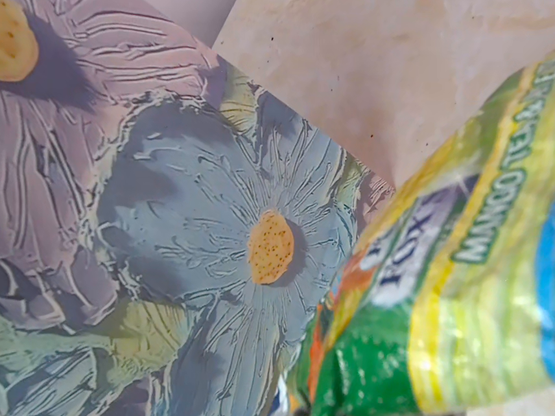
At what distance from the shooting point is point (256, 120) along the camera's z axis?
8.71 inches

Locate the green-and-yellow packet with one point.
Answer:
[522,242]

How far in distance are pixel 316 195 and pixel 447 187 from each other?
17.0 centimetres

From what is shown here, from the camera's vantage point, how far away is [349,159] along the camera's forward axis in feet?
0.93

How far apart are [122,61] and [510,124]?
14.0 centimetres

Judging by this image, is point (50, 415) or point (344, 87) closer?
point (50, 415)

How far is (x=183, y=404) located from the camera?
20.2cm

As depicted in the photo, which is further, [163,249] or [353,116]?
[353,116]

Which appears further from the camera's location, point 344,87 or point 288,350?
point 344,87

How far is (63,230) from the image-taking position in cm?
15.5

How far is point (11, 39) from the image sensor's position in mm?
141

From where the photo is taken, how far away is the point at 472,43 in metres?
0.32

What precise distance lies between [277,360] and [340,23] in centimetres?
31.9

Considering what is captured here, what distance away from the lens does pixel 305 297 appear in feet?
0.87

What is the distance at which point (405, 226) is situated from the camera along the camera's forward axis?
93 mm

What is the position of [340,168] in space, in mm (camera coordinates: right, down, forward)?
(42, -24, 276)

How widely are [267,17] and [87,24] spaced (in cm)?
40.5

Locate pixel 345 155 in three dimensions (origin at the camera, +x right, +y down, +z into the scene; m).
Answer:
(0.045, -0.033, 0.280)
